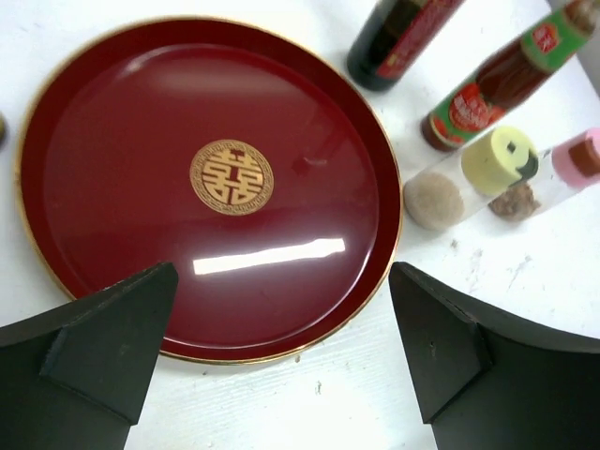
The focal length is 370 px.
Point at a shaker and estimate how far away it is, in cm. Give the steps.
Position in the image: (457, 187)
Edge pixels: (456, 153), (486, 205)
Apparent span = √((486 − 456)² + (205 − 153)²) = 60 px
Real span ≈ 5.1 cm
Depth = focal length × real span ÷ apparent span = 370 × 5.1 ÷ 60 = 31.4 cm
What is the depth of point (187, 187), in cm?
29.6
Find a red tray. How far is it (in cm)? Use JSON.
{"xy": [199, 144], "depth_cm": 31.2}
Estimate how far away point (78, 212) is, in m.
0.26
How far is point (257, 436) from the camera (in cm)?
25.8
